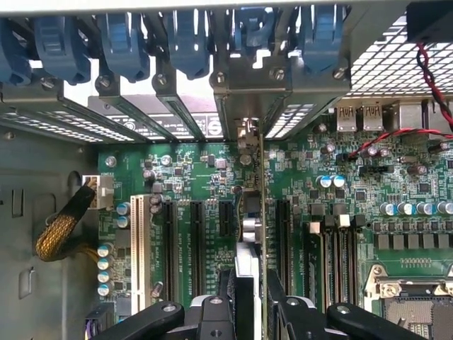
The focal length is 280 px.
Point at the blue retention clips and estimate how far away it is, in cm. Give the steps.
Pixel: (187, 42)
Endpoints: (168, 47), (207, 41)
Size in the image = sqrt((207 - 168)**2 + (47 - 41)**2) = 39 px
Physical size ~ 1.2 cm
Distance = focal length * physical size / size in the image = 280 * 1.2 / 39 = 8.6 cm
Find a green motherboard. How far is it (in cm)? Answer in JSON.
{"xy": [340, 205], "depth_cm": 19.9}
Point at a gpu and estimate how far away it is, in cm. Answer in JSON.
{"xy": [254, 227], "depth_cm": 14.3}
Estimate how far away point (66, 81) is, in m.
0.099
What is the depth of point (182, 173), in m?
0.207
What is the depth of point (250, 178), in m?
0.206
